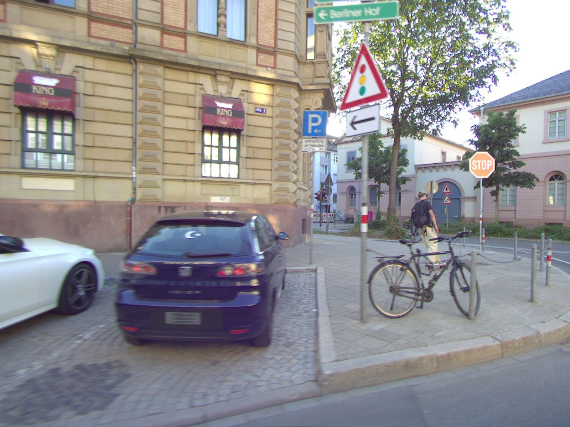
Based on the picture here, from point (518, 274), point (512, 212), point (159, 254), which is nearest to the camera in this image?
point (159, 254)

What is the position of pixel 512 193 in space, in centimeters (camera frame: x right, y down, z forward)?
(1769, -152, 2658)

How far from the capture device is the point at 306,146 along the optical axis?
26.8 feet

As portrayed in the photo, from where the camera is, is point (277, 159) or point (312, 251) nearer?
point (312, 251)

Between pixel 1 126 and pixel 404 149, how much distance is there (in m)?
30.5

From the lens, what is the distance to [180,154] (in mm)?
10093

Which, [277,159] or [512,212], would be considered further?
[512,212]

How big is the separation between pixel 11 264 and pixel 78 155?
613 centimetres

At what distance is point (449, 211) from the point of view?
30.5 meters

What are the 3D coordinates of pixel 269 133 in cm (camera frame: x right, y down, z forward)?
(-48, -241, 1106)

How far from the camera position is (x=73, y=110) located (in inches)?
360

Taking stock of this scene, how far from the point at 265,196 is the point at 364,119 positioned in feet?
23.2

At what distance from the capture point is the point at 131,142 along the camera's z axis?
9.65 m

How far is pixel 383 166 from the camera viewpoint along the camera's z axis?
101 ft

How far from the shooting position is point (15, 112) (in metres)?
8.80

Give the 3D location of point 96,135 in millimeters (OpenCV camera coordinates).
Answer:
(-4911, -1977, 9380)

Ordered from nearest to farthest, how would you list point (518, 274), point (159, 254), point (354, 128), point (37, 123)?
point (159, 254) → point (354, 128) → point (518, 274) → point (37, 123)

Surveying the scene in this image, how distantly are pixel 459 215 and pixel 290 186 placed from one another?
23633 millimetres

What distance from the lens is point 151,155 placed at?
975cm

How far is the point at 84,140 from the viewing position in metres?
9.27

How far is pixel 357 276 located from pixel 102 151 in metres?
7.35

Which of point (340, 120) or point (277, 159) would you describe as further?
point (277, 159)

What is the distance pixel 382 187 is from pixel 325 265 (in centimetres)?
2869
